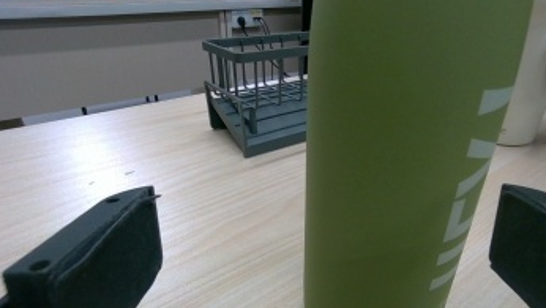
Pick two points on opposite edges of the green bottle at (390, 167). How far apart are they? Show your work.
Real size ≈ 6.1 cm
Endpoints: (308, 166), (486, 170)
Size in the image = sqrt((486 - 308)^2 + (170 - 166)^2) = 178 px
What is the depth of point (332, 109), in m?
0.109
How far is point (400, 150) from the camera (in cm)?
10.4
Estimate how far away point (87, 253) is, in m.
0.062
